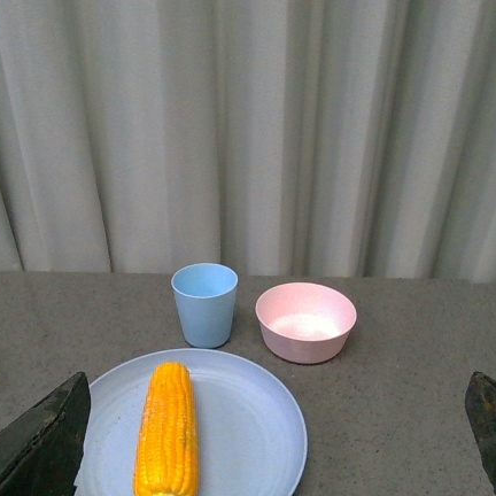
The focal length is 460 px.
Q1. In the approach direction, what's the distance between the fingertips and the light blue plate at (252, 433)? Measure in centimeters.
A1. 22.7 cm

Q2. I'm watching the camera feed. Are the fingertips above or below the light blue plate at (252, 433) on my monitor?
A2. above

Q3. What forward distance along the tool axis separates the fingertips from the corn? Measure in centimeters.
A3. 15.6 cm

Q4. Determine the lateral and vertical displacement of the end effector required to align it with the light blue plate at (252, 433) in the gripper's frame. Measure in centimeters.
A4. 1.1 cm to the right, 27.2 cm down

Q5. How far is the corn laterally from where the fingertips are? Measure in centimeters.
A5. 5.9 cm to the left

